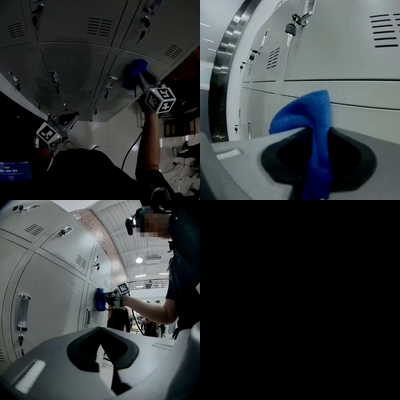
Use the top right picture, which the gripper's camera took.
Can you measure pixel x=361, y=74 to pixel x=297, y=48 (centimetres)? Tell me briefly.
In the real scene, pixel x=361, y=74 and pixel x=297, y=48 are separated by 14.5 centimetres, point to point.

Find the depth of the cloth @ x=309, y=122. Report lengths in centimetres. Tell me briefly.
In this image, the depth of the cloth @ x=309, y=122 is roughly 11.4 centimetres.

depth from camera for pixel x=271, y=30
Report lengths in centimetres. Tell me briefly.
Looking through the camera, pixel x=271, y=30 is about 32.1 centimetres away.

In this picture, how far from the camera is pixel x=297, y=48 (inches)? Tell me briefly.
The z-distance from the camera to pixel x=297, y=48 is 6.6 inches.

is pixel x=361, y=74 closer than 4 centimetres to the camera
No.

